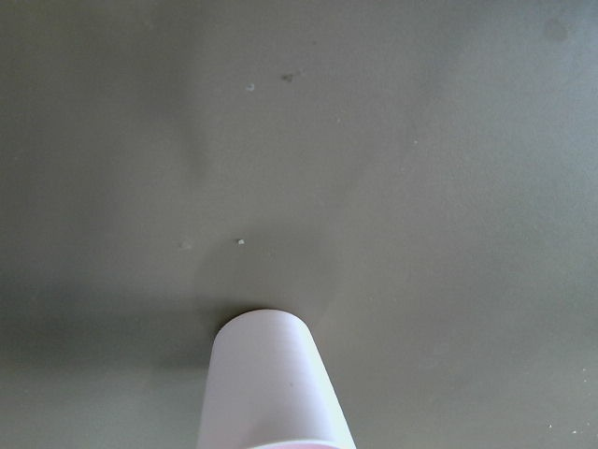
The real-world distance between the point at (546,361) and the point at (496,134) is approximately 0.215 metres.
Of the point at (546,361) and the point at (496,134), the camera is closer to the point at (496,134).
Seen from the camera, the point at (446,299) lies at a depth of 0.267 metres.
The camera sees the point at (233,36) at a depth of 0.160 metres.
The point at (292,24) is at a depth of 0.161 metres.
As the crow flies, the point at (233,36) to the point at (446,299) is 0.195 metres.
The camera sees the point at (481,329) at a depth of 0.291 metres.
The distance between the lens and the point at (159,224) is 0.202 metres.
